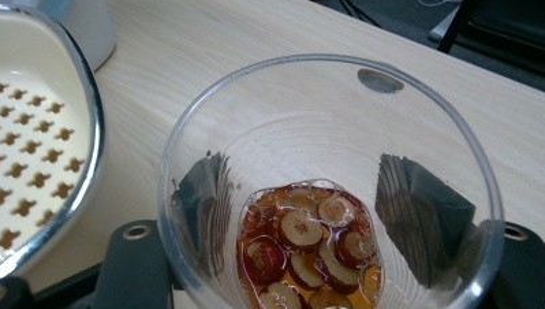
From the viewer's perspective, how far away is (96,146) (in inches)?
3.42

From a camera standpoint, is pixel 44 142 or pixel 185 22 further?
pixel 185 22

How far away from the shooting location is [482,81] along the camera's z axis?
1.008 feet

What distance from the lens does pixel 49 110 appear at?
0.132 m

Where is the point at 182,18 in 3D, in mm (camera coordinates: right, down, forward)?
(-111, -167, 365)

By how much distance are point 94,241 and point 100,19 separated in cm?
28.9

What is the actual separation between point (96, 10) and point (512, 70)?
1468mm

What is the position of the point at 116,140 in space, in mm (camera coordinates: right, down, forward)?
(-132, -12, 252)

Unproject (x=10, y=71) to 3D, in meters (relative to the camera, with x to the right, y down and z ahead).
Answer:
(-0.124, -0.039, 0.142)

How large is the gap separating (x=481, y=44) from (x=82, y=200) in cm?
104.1

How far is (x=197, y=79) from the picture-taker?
0.980 feet

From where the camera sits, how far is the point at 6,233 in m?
0.100

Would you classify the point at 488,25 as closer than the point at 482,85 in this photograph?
No

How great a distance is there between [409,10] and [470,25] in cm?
89.6

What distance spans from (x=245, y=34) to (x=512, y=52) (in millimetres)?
820

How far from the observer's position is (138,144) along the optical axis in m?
0.250

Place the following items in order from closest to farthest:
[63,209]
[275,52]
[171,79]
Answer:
[63,209] → [171,79] → [275,52]

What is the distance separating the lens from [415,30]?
4.807 ft

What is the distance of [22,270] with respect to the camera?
6.3cm

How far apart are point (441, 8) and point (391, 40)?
1604 millimetres

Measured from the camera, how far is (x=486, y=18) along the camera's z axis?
0.786 metres

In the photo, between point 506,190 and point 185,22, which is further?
point 185,22

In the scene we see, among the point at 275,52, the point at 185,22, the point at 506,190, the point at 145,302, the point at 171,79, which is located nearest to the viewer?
the point at 145,302
